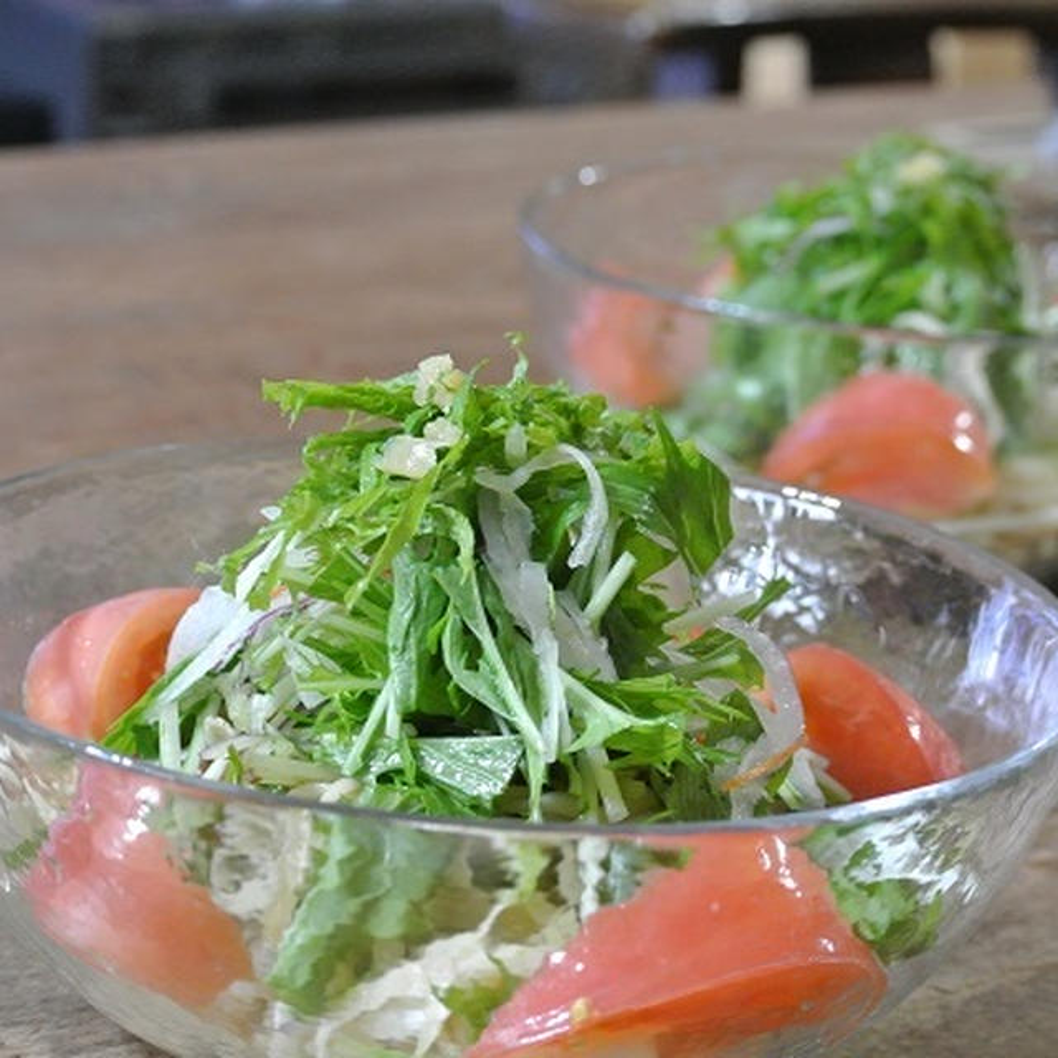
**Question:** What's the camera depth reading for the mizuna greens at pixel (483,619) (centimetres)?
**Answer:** roughly 59.0 centimeters

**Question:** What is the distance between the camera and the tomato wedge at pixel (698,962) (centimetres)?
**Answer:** roughly 55.6 centimeters

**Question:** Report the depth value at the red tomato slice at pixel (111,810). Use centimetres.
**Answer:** roughly 56.5 centimeters

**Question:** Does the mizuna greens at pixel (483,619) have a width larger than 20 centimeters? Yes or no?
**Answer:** no

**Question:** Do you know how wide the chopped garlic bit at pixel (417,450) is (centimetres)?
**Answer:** roughly 0.7 centimeters

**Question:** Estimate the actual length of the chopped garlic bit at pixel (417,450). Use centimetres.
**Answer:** roughly 1.4 centimeters

